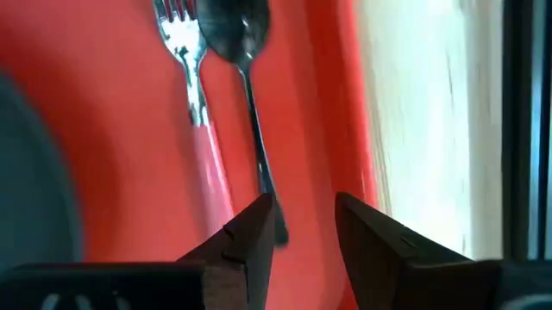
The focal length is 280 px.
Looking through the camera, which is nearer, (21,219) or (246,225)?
(246,225)

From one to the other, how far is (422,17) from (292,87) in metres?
0.094

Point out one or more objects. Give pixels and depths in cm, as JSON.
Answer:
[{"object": "pink-handled fork", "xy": [196, 96], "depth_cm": 15.9}, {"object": "dark spoon", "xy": [246, 78], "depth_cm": 16.5}]

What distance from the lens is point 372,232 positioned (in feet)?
0.238

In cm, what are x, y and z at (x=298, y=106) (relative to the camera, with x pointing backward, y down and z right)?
(-17.2, -3.1, 1.1)

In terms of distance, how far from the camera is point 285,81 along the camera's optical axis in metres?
0.168

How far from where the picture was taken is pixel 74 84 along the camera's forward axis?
15.4 cm

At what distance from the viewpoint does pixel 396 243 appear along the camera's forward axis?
66mm

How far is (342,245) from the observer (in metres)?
0.096

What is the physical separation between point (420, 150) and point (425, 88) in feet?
0.136

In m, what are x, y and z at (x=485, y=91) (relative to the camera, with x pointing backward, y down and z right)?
(-0.189, -0.044, 0.140)

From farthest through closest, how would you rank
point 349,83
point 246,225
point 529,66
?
1. point 529,66
2. point 349,83
3. point 246,225

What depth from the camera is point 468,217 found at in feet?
0.668

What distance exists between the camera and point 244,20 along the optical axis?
0.516ft

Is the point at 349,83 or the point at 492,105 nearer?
the point at 349,83

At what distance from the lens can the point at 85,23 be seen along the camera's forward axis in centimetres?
15.0

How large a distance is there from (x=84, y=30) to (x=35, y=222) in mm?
112

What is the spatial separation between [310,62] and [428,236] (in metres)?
0.149
